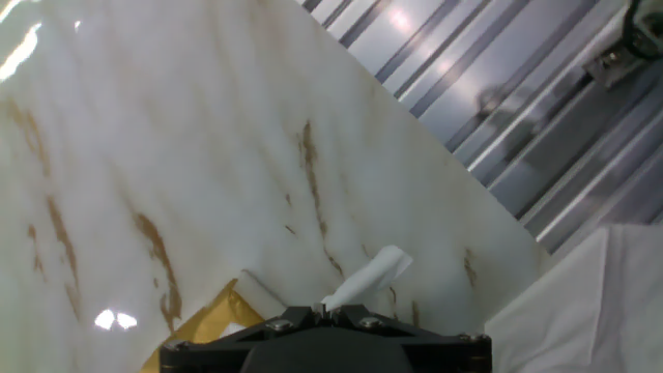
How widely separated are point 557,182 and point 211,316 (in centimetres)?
28.4

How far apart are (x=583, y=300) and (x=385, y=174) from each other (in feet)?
0.602

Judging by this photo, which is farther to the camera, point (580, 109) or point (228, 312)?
point (580, 109)

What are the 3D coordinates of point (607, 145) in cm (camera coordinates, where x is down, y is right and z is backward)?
(-2.9, 21.7, -37.3)

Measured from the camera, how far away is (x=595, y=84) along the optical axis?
0.371 metres

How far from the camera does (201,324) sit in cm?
33.2

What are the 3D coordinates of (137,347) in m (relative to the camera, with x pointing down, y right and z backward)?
(0.133, -0.159, -0.380)

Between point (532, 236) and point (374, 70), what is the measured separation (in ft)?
0.601

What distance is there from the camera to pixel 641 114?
37.2 cm

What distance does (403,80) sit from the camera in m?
0.370

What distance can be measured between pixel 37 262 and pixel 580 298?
16.98 inches

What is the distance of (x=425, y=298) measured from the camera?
37.8 centimetres

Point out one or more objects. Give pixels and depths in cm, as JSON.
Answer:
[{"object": "gold packet", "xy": [210, 323], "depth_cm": 32.9}]

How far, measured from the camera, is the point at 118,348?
380 millimetres

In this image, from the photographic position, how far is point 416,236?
37.5cm

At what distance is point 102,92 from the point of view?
1.210 feet

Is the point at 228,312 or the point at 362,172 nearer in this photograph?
the point at 228,312
